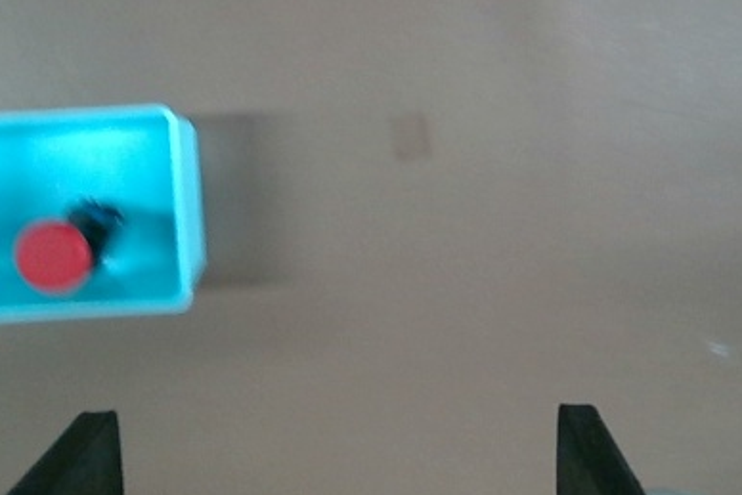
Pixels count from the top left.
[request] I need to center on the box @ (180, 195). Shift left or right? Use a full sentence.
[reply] For alignment with the box @ (180, 195), the direction of travel is left.
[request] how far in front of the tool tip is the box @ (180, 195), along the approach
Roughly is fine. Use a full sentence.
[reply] Along the gripper's pointing direction, the box @ (180, 195) lies ahead of the fingertips by 24 cm.
